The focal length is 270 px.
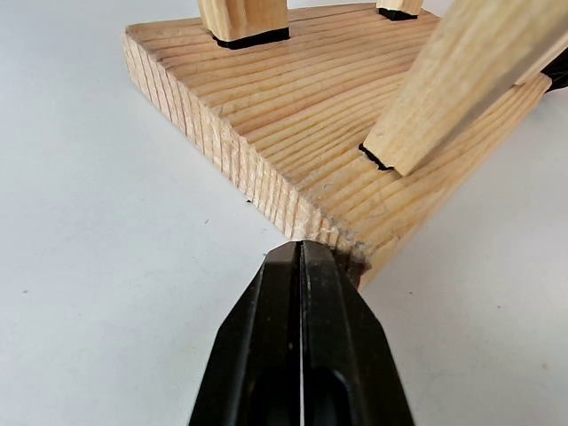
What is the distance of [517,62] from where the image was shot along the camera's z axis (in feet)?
0.213

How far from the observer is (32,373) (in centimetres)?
7.2

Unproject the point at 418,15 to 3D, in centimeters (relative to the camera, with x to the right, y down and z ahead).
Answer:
(9.8, -16.9, 21.1)

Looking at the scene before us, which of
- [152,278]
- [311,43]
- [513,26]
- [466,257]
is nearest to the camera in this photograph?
[513,26]

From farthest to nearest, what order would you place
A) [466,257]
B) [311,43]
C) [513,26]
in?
1. [311,43]
2. [466,257]
3. [513,26]

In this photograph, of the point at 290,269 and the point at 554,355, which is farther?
the point at 554,355

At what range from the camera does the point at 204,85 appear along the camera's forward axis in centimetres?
10.9

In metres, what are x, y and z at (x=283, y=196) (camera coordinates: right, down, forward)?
(-0.004, -0.012, 0.096)

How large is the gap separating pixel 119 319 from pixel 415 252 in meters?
0.111

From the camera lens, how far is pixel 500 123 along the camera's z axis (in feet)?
0.468

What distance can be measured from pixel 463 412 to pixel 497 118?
142 millimetres

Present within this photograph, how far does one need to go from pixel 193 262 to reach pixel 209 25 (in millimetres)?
111

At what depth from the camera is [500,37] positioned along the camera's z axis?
0.064 m

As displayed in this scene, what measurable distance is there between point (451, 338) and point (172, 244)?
0.345ft

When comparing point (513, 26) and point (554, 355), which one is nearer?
point (513, 26)

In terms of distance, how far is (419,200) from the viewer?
98 mm

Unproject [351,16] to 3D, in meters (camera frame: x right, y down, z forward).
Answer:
(0.039, -0.145, 0.182)

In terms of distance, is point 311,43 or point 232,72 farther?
point 311,43

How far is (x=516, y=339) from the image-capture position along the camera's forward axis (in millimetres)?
100

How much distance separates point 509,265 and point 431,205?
53 millimetres

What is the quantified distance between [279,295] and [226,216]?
5.3cm

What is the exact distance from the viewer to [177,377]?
3.01 inches

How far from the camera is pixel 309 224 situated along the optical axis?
0.304 feet
